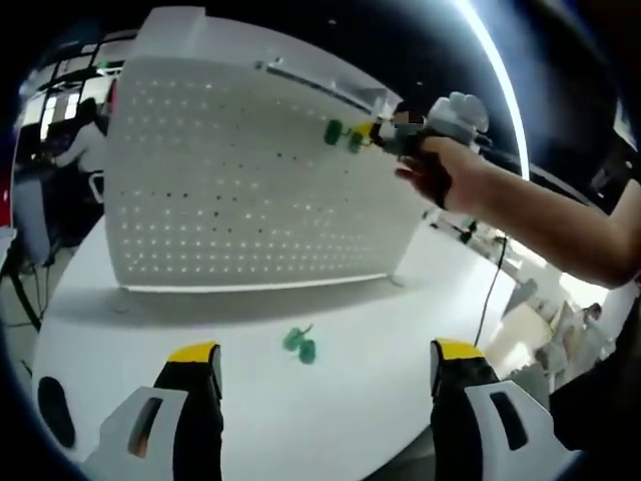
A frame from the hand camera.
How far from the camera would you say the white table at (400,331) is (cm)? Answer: The depth is 41.9cm.
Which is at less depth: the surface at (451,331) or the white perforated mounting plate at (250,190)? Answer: The white perforated mounting plate at (250,190) is nearer the lens.
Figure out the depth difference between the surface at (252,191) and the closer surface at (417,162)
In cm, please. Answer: Estimated 5.3cm.
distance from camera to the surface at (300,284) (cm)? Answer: 46.1cm, roughly.
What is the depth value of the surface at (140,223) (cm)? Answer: Roughly 22.9cm from the viewpoint.
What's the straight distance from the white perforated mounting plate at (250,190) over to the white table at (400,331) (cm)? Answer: Looks like 40.5cm.
